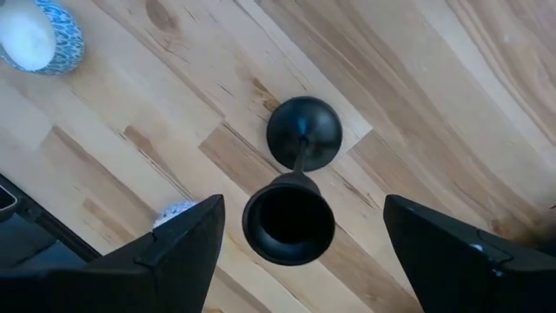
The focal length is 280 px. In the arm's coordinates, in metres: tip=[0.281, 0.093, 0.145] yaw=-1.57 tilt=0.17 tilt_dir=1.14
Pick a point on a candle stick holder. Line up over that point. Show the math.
Candle stick holder: at (288, 216)
Spot straight below the gripper: (310, 205)
Error right in the picture ≈ -0.008 m
Error up in the picture ≈ -0.003 m
Picture right, in the arm's axes = (cos(yaw), sin(yaw)) = (cos(-1.57), sin(-1.57)) = (0.001, -1.000)
Picture up, in the arm's axes = (-sin(yaw), cos(yaw)) = (1.000, 0.001)
Move = error right · picture right + error up · picture up = -0.008 · (0.001, -1.000) + (-0.003) · (1.000, 0.001) = (-0.003, 0.008) m
Target = tip + move = (0.281, 0.093) + (-0.003, 0.008) = (0.278, 0.101) m
Length of the move = √((-0.003)² + 0.008²) = 0.009 m
Lined up before the move (within 0.02 m)? 0.009 < 0.02, so yes
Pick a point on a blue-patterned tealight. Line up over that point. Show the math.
Blue-patterned tealight: at (41, 36)
Spot straight below the gripper: (310, 205)
Error right in the picture ≈ -0.231 m
Error up in the picture ≈ 0.078 m
Picture right, in the arm's axes = (cos(yaw), sin(yaw)) = (cos(-1.57), sin(-1.57)) = (0.001, -1.000)
Picture up, in the arm's axes = (-sin(yaw), cos(yaw)) = (1.000, 0.001)
Move = error right · picture right + error up · picture up = -0.231 · (0.001, -1.000) + 0.078 · (1.000, 0.001) = (0.078, 0.231) m
Target = tip + move = (0.281, 0.093) + (0.078, 0.231) = (0.359, 0.324) m
Length of the move = √(0.078² + 0.231²) = 0.244 m
Lined up before the move (within 0.02 m)? 0.244 ≥ 0.02, so no
